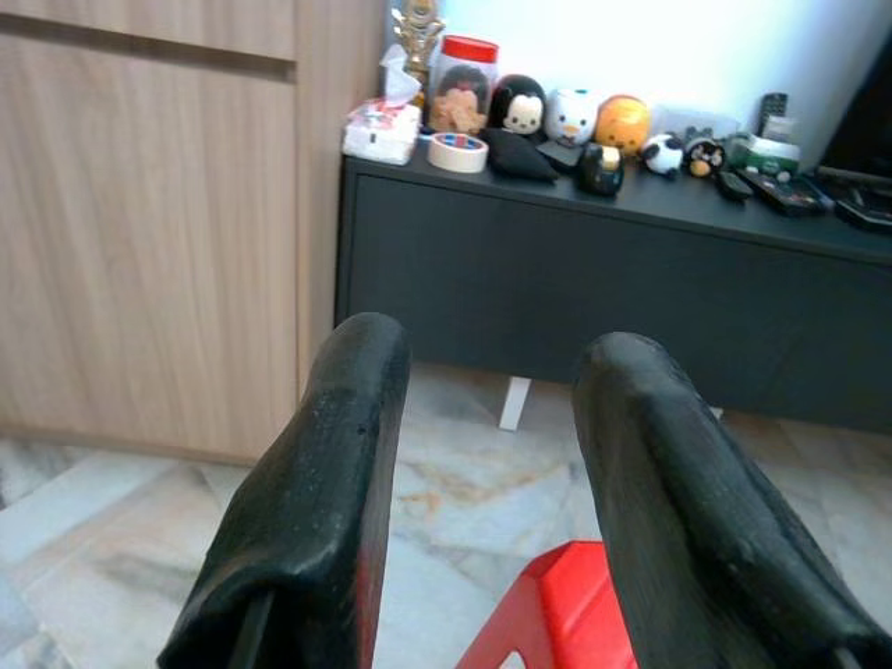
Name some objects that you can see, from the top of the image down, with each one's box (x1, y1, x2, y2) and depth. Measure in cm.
gold trophy: [392, 0, 445, 107], 98.6 cm
wooden cabinet: [0, 18, 339, 461], 70.6 cm
red plastic object: [442, 35, 499, 64], 93.4 cm
clear jar with red lid: [428, 36, 499, 134], 96.1 cm
round character toy: [488, 75, 545, 135], 105.1 cm
round character toy: [545, 89, 595, 148], 105.9 cm
black remote control: [757, 92, 787, 137], 112.9 cm
round character toy: [595, 95, 651, 156], 106.8 cm
tissue pack: [343, 99, 421, 164], 81.0 cm
tape roll: [428, 132, 489, 173], 85.4 cm
round character toy: [641, 134, 684, 180], 102.5 cm
round character toy: [684, 137, 725, 177], 106.9 cm
black cabinet: [337, 152, 892, 432], 93.0 cm
black remote control: [716, 171, 753, 202], 99.7 cm
red plastic object: [457, 542, 637, 669], 42.6 cm

